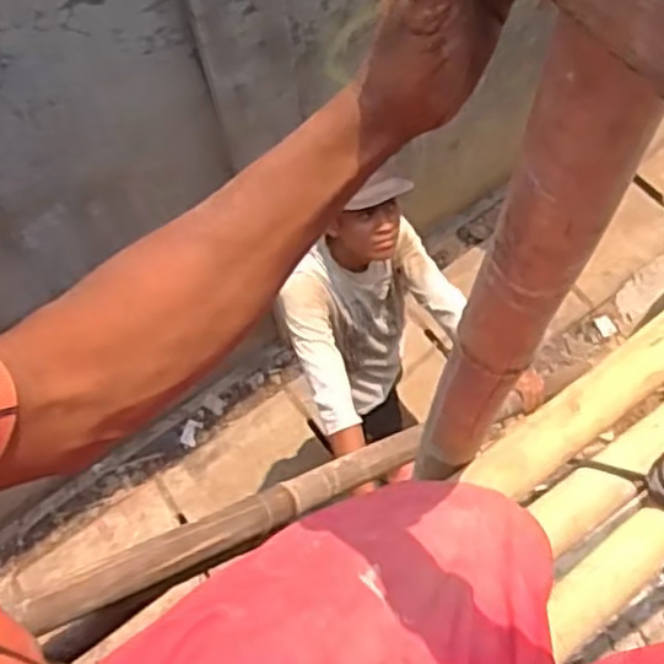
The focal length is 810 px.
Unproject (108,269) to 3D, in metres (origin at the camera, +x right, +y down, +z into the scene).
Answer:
(-0.113, -0.032, 0.407)

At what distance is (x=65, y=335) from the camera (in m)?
0.40

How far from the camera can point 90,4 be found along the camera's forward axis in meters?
1.57

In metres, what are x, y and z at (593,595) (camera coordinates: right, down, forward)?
(0.243, 0.243, 0.772)

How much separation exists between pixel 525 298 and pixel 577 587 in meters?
0.40

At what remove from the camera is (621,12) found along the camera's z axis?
242mm

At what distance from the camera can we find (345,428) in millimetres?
1835

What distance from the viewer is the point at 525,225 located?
434 mm

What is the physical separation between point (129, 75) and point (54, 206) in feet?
1.19

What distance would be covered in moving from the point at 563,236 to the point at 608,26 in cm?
18.7

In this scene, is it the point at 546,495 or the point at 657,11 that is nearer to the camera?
the point at 657,11

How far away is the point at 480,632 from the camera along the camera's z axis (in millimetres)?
556

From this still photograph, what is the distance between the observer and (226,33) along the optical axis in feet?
5.96

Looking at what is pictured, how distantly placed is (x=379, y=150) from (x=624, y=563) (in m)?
0.56

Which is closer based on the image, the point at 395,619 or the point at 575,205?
the point at 575,205

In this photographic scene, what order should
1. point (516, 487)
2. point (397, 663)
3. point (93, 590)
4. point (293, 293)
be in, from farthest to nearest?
point (293, 293) > point (93, 590) > point (516, 487) > point (397, 663)

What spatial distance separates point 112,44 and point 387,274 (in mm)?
828

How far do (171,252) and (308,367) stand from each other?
4.899 feet

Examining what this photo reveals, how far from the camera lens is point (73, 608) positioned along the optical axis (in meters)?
0.96

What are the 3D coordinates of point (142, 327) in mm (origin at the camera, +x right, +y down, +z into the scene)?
(-93, -3, 401)

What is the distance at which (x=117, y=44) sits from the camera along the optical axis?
1688 millimetres

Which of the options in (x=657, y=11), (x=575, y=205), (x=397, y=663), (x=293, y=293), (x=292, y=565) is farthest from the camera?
(x=293, y=293)

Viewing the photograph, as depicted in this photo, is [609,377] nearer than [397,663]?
No
